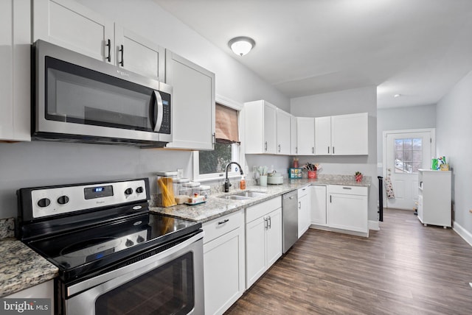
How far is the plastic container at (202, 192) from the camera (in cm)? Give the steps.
Endpoints: (192, 191), (210, 191)
Real span ~ 16.8 cm
Span in pixels = 210 - 192 = 18 px
Focal length ~ 230 px
Distance = focal length * real span / span in pixels = 230 * 16.8 / 18 = 214.7 cm
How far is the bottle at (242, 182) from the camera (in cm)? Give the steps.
Endpoints: (242, 174), (242, 190)
Real span ~ 19.9 cm
Span in pixels = 190 - 174 = 16 px
Distance = focal length * real span / span in pixels = 230 * 19.9 / 16 = 286.1 cm
